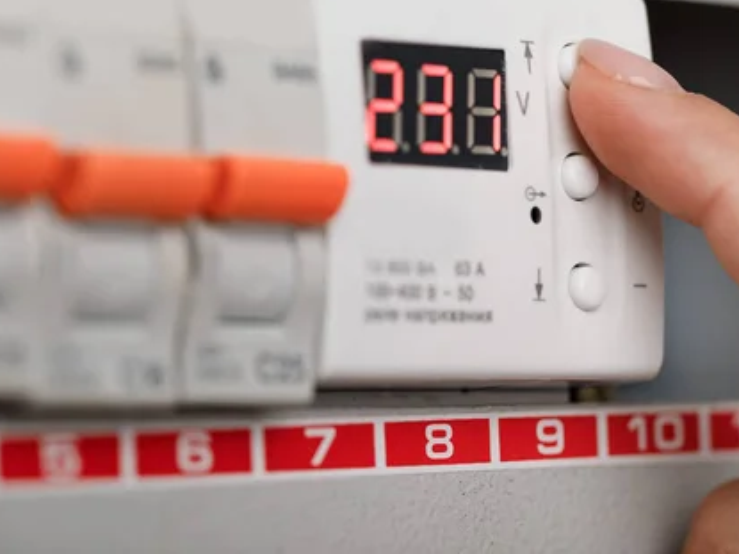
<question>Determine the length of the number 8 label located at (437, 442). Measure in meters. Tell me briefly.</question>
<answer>0.015 meters.</answer>
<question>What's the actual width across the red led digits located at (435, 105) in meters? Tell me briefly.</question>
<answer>Somewhere near 0.021 meters.</answer>
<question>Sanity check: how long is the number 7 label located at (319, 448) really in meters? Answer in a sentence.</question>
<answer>I make the number 7 label located at (319, 448) about 0.015 meters.</answer>
